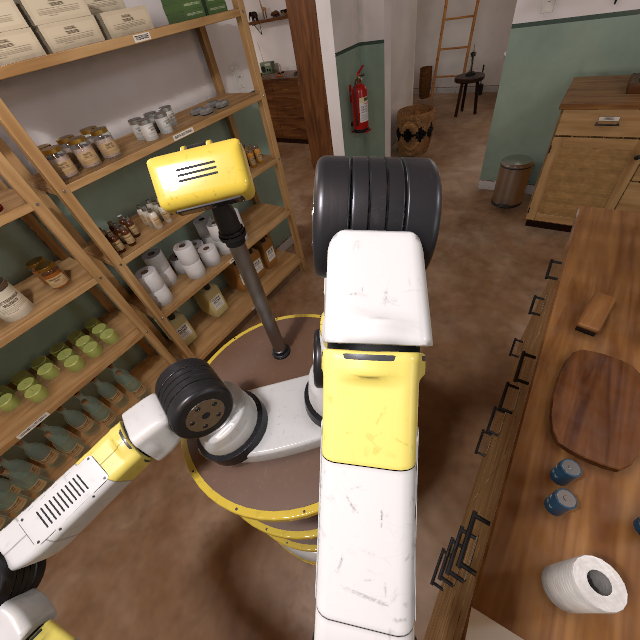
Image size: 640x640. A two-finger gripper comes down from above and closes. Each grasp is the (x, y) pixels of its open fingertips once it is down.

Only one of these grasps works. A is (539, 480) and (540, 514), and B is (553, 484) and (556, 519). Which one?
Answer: B

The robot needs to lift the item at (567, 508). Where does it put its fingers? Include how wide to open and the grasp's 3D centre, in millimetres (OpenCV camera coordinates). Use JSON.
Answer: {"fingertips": [[545, 488], [573, 518]], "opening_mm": 54, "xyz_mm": [435, 333, 570]}

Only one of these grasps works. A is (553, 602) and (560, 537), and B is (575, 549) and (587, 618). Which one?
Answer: B

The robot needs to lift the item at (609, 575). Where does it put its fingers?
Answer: [[569, 549], [609, 623]]

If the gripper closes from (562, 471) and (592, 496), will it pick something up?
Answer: No

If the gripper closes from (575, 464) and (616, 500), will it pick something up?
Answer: No

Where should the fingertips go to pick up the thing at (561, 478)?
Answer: [[551, 460], [578, 485]]

